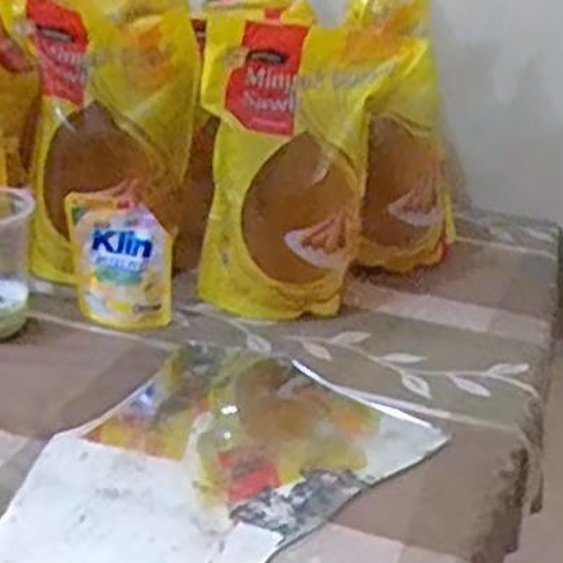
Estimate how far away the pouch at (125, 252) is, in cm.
84.4
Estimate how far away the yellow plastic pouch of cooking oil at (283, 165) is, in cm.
88.0
